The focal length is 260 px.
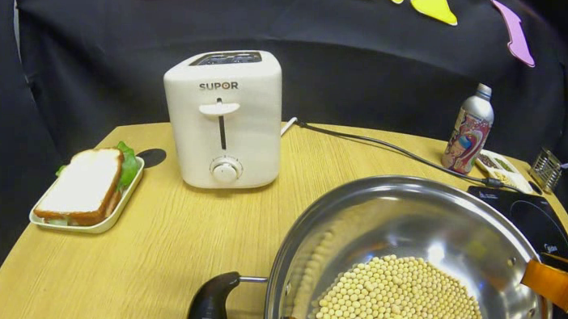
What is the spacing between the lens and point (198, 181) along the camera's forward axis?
0.888 ft

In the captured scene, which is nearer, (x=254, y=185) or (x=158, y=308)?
(x=158, y=308)

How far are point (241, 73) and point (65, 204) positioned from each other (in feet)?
0.756

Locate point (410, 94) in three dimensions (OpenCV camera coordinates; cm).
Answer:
(31.4, -20.0, 57.5)

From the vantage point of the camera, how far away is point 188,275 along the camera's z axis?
181mm

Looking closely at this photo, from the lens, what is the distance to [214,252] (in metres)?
0.207

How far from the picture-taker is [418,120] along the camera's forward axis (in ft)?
2.008

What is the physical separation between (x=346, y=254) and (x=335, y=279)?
2.6 cm

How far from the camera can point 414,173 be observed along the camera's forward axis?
0.374 metres

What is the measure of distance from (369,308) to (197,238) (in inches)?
6.68

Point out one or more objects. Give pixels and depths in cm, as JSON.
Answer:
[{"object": "tray", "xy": [104, 226], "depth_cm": 20.5}, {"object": "white toaster", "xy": [223, 117], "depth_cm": 23.5}, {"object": "steel pot", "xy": [426, 227], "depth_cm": 22.2}]

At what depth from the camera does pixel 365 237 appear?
0.212m

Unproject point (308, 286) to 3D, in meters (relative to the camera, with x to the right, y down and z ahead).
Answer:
(0.021, 0.103, 0.167)

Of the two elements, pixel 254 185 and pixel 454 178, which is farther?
pixel 454 178

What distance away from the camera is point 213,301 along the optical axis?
0.110 m

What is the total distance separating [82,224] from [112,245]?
1.82 inches

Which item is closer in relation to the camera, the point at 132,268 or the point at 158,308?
the point at 158,308

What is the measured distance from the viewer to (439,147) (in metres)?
0.479
